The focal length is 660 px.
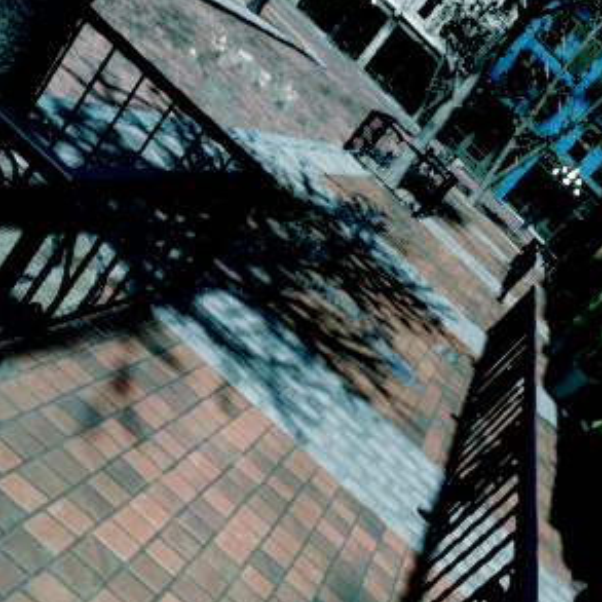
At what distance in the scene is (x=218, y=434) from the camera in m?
3.89

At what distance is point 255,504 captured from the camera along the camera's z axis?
11.8 feet

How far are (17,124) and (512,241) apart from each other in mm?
23269

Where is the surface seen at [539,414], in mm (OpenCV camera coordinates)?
(3307, 1563, 8558)

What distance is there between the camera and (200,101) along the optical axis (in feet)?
32.1

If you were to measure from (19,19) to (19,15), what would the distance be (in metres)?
0.02

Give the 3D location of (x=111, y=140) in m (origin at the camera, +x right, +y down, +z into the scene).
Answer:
(-1.55, -1.35, 6.22)

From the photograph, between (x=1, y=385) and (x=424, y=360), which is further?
(x=424, y=360)

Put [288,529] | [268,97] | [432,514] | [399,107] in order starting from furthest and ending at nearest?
1. [399,107]
2. [268,97]
3. [432,514]
4. [288,529]

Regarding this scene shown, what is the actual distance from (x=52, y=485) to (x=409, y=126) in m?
32.2

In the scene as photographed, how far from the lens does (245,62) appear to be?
1466 centimetres

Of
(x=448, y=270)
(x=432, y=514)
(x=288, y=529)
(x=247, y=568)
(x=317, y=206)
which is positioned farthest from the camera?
(x=448, y=270)

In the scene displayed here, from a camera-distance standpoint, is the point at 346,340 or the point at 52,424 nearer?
the point at 52,424

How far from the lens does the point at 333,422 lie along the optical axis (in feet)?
15.7

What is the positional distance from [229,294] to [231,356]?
83cm

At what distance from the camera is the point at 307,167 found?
34.2 ft

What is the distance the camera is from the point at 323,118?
16197 millimetres

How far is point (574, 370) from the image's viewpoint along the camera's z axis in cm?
934

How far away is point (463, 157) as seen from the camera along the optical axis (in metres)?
36.1

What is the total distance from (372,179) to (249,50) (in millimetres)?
4941

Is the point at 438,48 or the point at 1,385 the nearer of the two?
the point at 1,385

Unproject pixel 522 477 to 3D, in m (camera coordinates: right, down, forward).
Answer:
(1.23, 0.98, 3.42)

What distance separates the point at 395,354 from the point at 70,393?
12.7 ft
